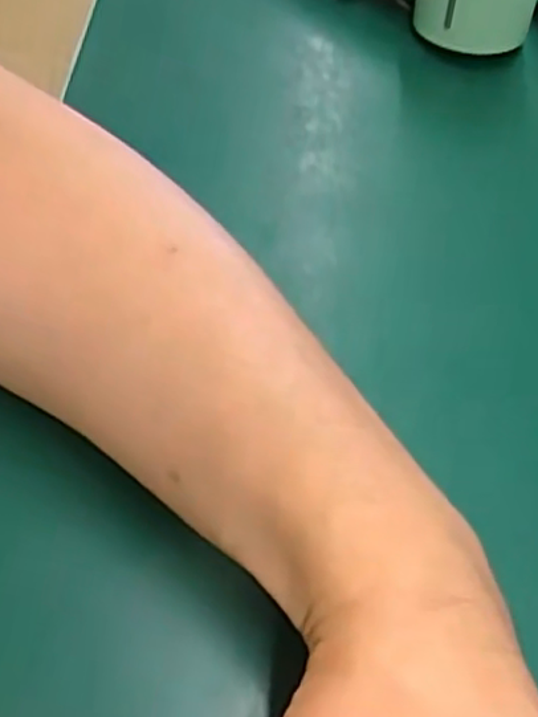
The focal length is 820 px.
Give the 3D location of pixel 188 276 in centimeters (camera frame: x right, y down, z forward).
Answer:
(-2.4, -2.4, 24.6)

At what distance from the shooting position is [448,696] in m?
0.18

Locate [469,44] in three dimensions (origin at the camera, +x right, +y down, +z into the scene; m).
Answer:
(0.107, -0.167, 0.442)

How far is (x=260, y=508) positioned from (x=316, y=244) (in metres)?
0.18

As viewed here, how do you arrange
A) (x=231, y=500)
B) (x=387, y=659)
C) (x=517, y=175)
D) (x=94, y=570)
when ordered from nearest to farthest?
(x=387, y=659), (x=231, y=500), (x=94, y=570), (x=517, y=175)

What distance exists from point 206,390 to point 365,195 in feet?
0.60

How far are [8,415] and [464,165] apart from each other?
0.23 m

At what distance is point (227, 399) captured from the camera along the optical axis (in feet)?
0.75

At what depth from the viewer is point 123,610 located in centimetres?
26.6

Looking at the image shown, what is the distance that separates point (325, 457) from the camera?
0.715 feet

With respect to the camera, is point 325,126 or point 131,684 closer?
point 131,684

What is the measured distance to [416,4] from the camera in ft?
1.46

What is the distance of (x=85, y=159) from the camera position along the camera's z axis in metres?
0.27

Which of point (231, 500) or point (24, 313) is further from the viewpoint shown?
point (24, 313)

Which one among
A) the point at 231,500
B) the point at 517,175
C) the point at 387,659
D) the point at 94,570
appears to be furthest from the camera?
the point at 517,175

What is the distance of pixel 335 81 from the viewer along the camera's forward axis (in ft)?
1.41

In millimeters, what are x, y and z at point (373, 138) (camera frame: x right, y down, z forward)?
(51, -107, 402)

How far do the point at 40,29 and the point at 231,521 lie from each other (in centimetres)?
39.3

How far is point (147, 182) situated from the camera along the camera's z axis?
0.27 m

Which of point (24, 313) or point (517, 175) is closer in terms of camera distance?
point (24, 313)

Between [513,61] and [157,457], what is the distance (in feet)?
1.08

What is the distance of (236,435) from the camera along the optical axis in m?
0.22

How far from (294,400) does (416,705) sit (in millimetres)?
86
